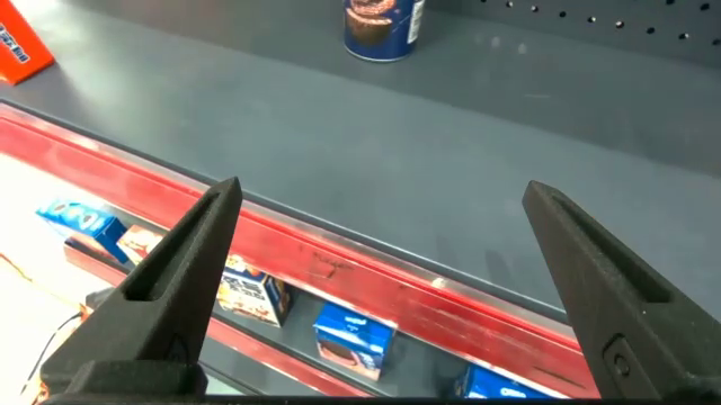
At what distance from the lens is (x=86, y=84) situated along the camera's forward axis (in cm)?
31.0

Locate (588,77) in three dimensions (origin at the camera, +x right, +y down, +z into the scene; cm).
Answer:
(21.1, -11.5, 33.9)

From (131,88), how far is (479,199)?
296 millimetres

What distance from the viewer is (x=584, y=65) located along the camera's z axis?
0.35 metres

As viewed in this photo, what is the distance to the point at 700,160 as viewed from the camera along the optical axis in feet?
0.93

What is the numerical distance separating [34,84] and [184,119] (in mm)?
141

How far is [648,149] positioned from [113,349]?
1.166 feet

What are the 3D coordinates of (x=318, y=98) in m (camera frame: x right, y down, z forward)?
(-0.035, -0.086, 0.306)

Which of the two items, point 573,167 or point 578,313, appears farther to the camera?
point 573,167

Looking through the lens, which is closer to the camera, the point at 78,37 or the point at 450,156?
the point at 450,156

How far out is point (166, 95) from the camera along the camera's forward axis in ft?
1.00

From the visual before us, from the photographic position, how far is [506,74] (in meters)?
0.34

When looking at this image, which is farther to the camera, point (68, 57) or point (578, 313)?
point (68, 57)

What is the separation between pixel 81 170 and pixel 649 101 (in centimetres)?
47.7

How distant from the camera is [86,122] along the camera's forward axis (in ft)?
0.93

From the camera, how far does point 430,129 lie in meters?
0.29

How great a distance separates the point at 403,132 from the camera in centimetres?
28.6
